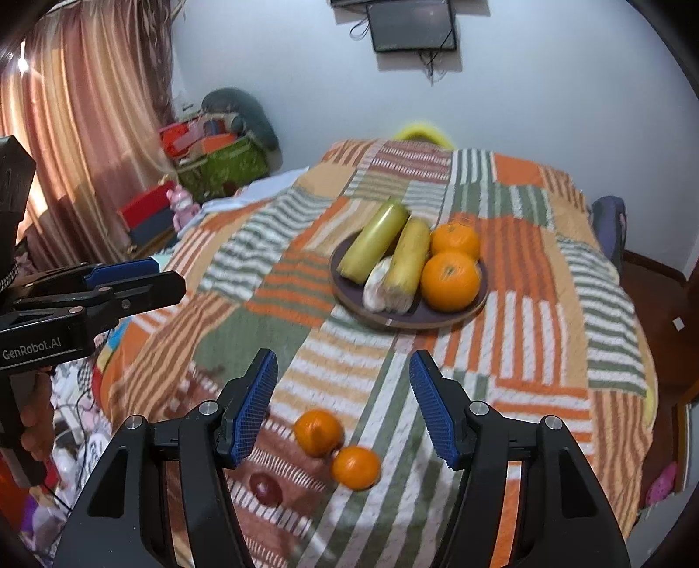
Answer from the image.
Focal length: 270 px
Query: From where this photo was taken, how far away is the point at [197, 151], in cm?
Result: 123.9 centimeters
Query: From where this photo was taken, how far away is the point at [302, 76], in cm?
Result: 115.6 centimeters
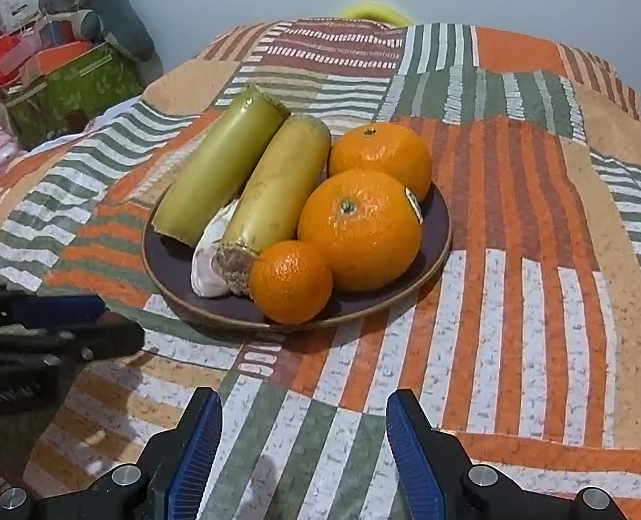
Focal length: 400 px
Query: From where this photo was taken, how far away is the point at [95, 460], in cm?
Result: 15.0 centimeters
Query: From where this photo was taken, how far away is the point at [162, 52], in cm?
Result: 141.2 centimeters
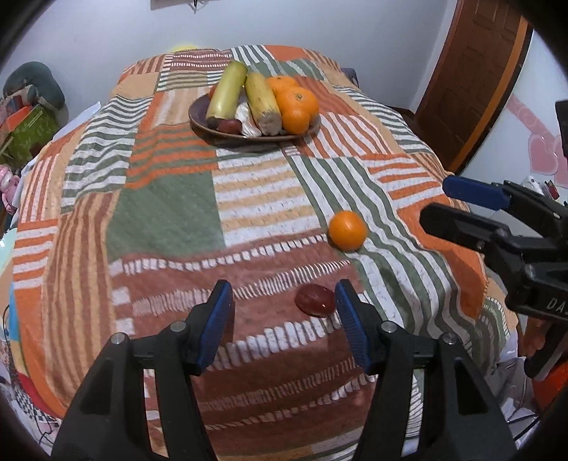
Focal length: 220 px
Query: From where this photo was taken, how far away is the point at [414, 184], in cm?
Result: 26.0 centimeters
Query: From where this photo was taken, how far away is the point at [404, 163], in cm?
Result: 29.1 centimeters
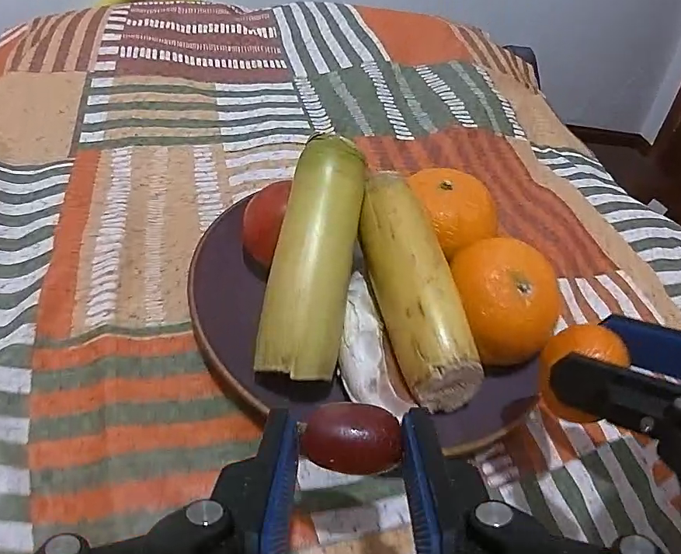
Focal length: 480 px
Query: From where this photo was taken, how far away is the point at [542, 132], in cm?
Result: 47.2 centimeters
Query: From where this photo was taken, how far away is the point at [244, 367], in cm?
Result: 19.5 centimeters
